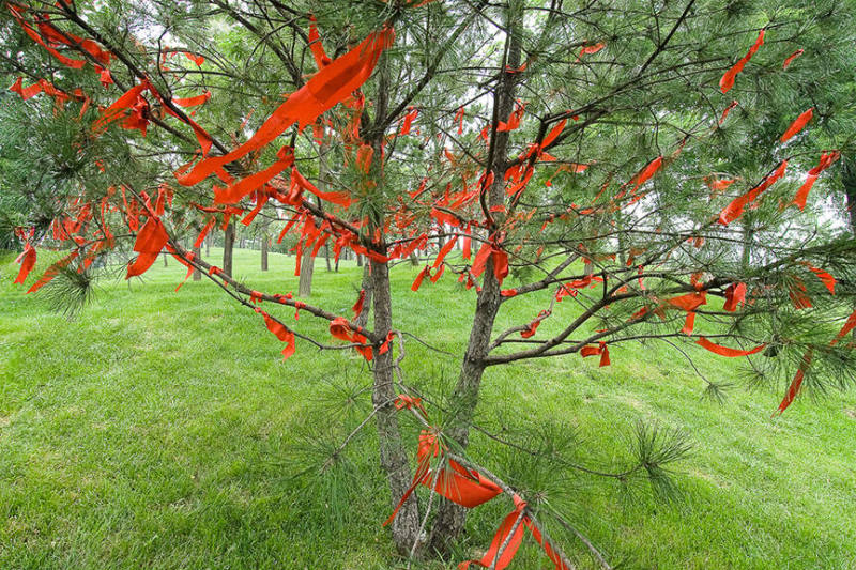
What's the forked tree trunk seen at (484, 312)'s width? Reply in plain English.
0.08 m, roughly.
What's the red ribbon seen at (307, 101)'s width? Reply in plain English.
0.05 m, roughly.
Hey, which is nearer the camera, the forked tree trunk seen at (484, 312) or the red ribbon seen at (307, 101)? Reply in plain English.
The red ribbon is closer to the camera.
